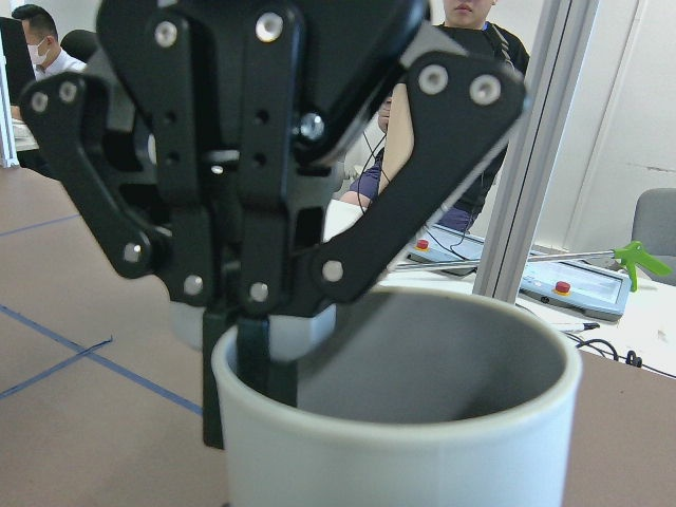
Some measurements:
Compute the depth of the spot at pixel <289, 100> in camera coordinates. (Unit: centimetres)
11.1

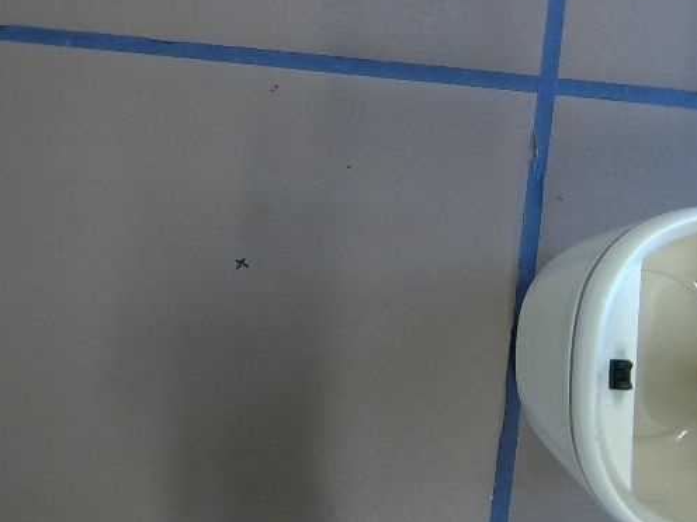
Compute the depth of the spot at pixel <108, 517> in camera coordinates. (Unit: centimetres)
38.0

